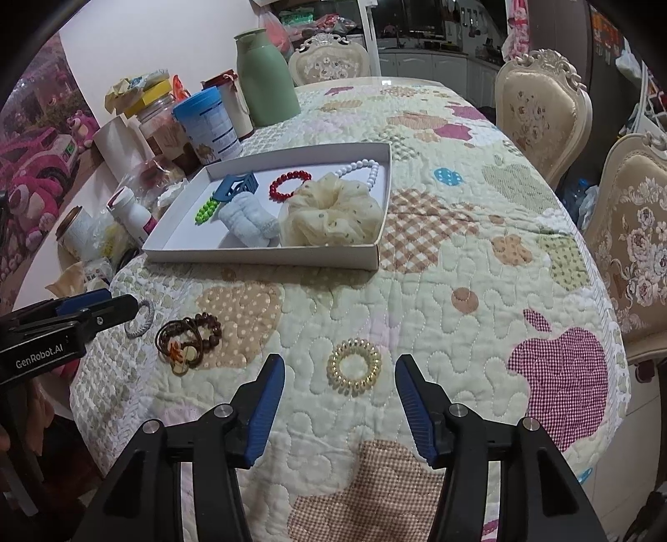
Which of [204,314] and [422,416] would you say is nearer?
[422,416]

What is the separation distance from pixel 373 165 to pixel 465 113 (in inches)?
14.51

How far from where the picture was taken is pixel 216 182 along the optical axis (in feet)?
1.35

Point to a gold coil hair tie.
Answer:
[354,367]

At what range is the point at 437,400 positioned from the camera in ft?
0.27

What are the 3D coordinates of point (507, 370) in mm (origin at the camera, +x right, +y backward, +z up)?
(139, -168, -60)

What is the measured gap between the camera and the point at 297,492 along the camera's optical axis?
0.15 m

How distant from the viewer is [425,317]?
20.7 centimetres

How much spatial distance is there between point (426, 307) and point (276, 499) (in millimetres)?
201

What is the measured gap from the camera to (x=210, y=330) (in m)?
0.24

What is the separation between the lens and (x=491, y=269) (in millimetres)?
218

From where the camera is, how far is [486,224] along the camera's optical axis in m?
0.25

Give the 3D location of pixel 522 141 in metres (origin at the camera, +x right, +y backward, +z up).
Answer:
(0.646, -0.590, 0.535)

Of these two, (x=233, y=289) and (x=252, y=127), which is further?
(x=252, y=127)

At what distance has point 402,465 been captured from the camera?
14.9 centimetres

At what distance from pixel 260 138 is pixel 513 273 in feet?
1.84

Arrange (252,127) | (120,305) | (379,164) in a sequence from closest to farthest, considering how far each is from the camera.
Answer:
(120,305), (379,164), (252,127)

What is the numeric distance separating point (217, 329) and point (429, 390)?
20.9 cm
